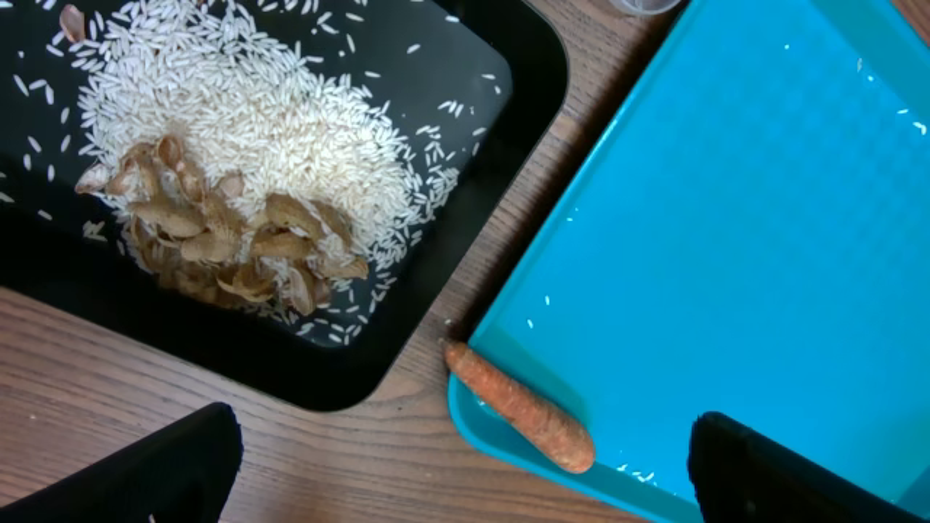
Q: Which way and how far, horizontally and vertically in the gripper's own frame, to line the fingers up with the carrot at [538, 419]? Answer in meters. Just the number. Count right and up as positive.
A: (0.038, -0.107)
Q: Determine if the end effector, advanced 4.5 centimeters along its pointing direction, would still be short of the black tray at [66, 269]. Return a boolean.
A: true
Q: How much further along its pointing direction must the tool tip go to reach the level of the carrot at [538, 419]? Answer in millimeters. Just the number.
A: 112
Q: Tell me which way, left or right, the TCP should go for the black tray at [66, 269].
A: left
